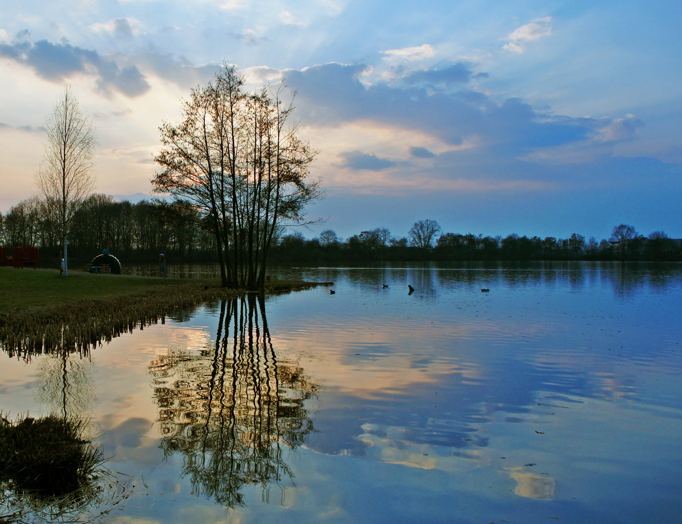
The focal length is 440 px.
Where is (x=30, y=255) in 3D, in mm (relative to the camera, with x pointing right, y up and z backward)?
(-26430, 584, -37671)

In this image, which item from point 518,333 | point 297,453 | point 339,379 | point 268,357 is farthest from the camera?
point 518,333

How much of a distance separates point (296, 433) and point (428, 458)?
1.88 meters

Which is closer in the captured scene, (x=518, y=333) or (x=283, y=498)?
(x=283, y=498)

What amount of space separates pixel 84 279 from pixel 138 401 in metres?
24.9

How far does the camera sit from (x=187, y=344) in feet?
42.8

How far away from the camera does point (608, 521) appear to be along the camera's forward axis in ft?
14.7

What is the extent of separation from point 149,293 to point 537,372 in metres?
22.8

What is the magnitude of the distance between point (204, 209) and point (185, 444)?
2884cm

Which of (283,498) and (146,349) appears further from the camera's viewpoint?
(146,349)

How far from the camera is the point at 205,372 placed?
9.76 m

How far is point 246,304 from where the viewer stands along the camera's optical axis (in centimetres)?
2517

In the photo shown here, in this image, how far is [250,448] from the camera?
5.79 m

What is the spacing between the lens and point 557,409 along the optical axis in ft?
26.0

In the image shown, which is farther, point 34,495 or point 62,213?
point 62,213

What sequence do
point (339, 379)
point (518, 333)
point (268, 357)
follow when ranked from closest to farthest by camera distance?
1. point (339, 379)
2. point (268, 357)
3. point (518, 333)

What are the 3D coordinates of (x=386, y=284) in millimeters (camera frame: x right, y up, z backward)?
(4245, -2137, -41375)

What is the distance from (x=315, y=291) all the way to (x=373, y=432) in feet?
96.0

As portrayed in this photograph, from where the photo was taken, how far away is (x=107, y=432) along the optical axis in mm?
6381

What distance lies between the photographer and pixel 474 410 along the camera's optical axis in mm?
7765

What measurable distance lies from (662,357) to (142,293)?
25139 mm

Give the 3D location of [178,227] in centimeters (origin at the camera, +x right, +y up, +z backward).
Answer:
(-1185, 249, -3241)

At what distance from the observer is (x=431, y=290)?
37.1 meters
